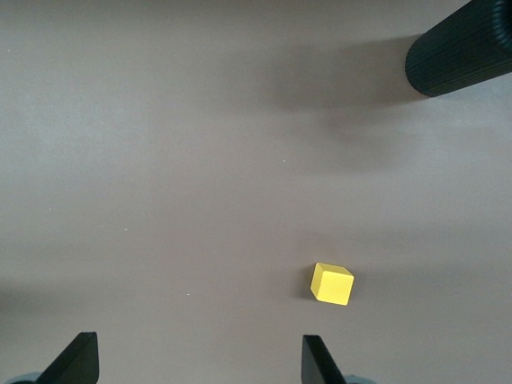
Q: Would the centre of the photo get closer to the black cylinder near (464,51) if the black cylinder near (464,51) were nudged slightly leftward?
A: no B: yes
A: B: yes
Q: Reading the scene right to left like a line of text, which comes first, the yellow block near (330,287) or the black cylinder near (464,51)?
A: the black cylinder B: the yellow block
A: A: the black cylinder
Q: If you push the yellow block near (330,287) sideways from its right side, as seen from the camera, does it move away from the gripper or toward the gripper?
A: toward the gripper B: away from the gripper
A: A: toward the gripper
